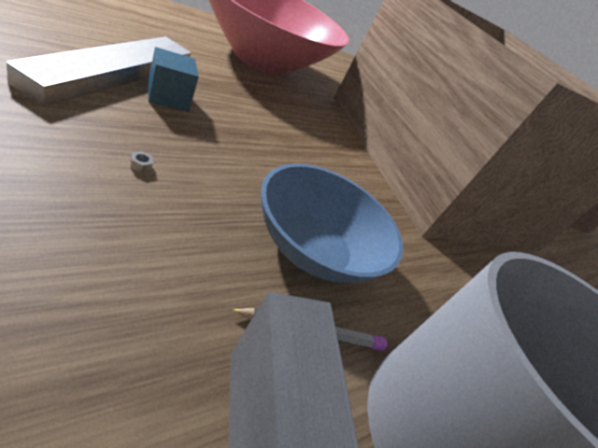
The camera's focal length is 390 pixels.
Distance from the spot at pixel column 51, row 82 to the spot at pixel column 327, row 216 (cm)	20.5
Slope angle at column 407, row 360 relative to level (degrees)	90
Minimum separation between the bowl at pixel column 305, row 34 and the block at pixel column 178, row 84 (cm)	8.5
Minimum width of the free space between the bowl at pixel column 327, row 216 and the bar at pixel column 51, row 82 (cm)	15.0
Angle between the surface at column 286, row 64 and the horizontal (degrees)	46
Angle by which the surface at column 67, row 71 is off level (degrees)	0
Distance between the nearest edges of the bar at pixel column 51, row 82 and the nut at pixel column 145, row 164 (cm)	6.9
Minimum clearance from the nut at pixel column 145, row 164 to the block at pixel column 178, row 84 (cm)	7.7
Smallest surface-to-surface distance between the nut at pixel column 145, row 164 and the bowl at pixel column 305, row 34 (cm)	20.0
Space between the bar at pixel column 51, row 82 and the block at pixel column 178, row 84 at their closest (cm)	0.5
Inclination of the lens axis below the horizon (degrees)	37
